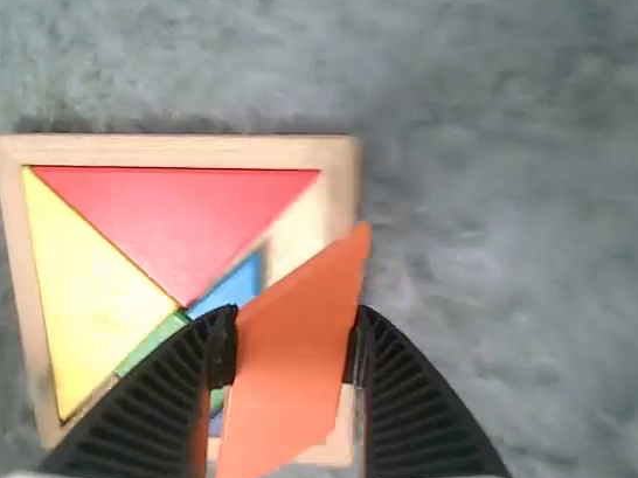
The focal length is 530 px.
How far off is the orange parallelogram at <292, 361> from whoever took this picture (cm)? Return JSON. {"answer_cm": 12.2}
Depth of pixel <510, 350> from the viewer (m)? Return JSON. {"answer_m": 0.196}
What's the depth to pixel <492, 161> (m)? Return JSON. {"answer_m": 0.177}
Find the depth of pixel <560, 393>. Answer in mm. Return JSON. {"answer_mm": 200}
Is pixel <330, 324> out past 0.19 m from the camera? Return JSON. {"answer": false}
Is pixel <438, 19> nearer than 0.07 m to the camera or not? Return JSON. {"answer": false}
